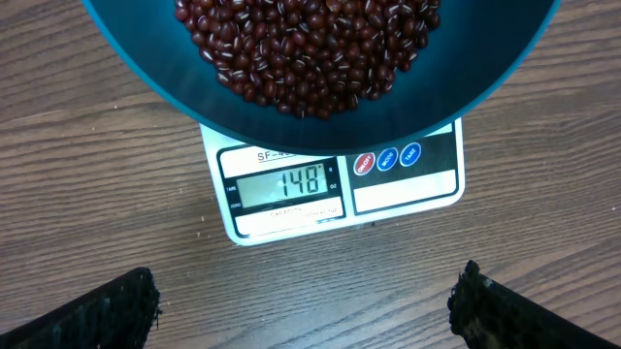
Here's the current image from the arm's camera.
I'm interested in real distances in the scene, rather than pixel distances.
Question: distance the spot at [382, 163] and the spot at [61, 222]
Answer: ~0.206 m

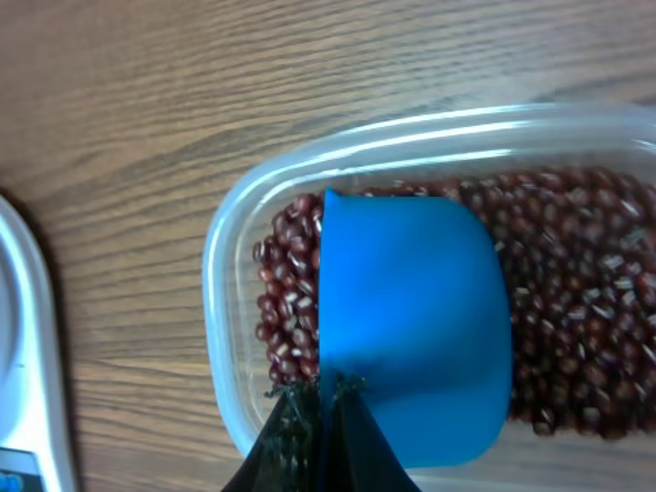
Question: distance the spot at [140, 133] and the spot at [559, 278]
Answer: ~0.211 m

